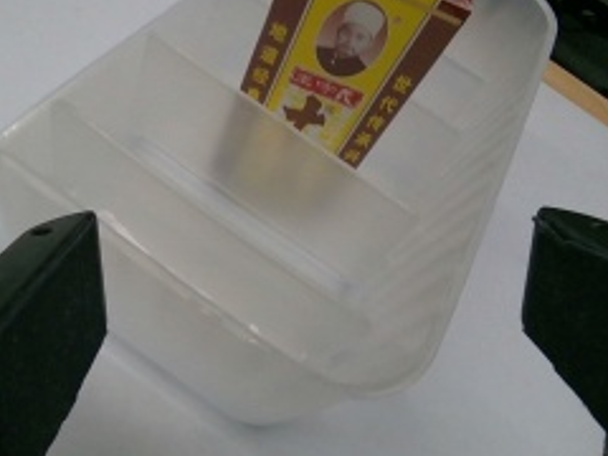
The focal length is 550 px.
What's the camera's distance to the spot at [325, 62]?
19.5 centimetres from the camera.
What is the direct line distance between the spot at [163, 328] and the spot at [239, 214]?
Roughly 9.9 centimetres in a straight line.
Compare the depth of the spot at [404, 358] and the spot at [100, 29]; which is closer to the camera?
The spot at [404, 358] is nearer the lens.
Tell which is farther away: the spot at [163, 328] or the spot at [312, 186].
My answer is the spot at [312, 186].
